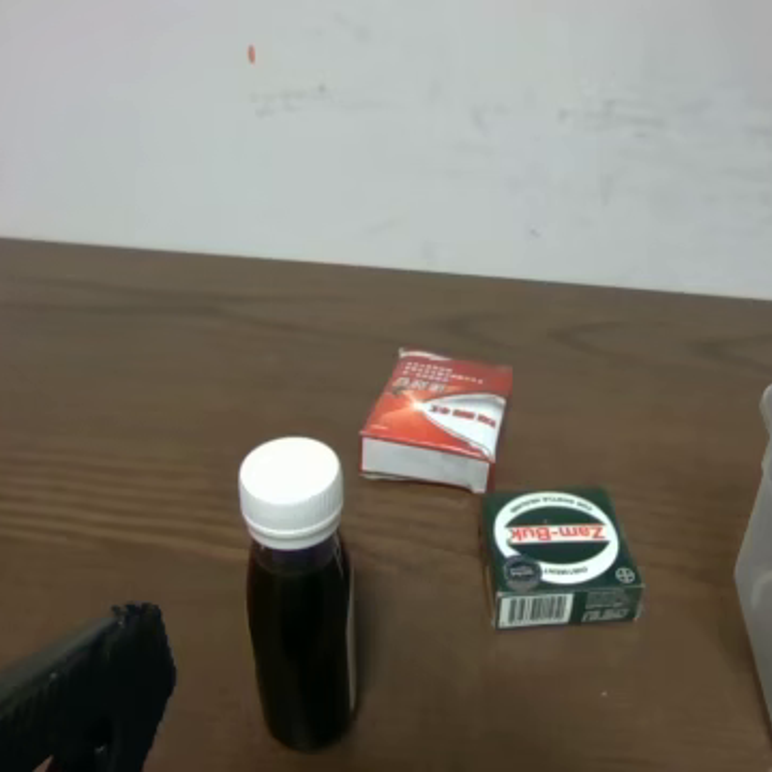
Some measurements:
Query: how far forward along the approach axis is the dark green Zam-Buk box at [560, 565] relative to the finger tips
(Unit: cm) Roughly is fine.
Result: about 16 cm
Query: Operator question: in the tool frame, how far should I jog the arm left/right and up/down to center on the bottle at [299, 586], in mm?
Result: left: 54 mm, down: 72 mm
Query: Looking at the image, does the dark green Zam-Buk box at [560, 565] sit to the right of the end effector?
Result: yes
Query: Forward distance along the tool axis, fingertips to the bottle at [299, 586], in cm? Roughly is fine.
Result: about 9 cm
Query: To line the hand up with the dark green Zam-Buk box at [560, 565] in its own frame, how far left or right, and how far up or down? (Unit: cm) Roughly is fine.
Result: right: 3 cm, down: 13 cm
